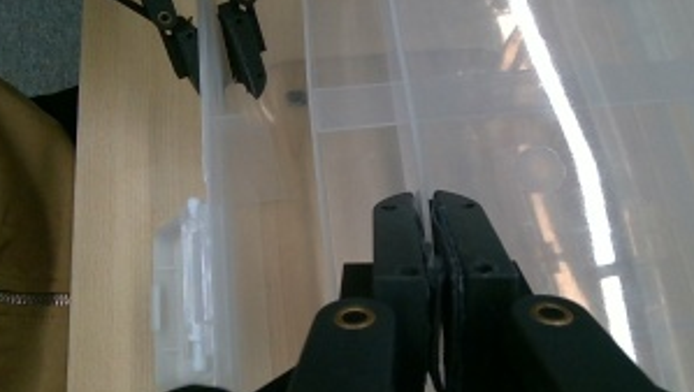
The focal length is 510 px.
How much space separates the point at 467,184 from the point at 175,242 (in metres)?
0.13

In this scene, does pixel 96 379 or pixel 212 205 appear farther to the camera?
pixel 96 379

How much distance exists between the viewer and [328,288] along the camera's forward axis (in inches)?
10.91

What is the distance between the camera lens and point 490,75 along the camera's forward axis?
0.22 metres

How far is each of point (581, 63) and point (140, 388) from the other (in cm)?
26.5

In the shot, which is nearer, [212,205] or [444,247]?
[444,247]

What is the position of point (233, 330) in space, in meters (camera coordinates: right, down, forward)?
(-0.040, 0.048, 0.182)

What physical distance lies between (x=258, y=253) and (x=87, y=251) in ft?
0.30

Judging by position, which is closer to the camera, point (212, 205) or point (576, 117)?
point (212, 205)

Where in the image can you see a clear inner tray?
(402,70)

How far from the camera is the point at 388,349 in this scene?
64 millimetres

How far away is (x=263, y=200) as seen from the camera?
0.29 metres

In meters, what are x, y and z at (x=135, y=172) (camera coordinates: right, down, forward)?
(-0.121, -0.013, 0.299)

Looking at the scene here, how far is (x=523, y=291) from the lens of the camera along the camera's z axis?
0.256 ft

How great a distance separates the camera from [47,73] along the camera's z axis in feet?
3.37

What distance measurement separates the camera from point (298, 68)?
1.060 ft

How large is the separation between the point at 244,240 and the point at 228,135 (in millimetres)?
88

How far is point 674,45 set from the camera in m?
0.22
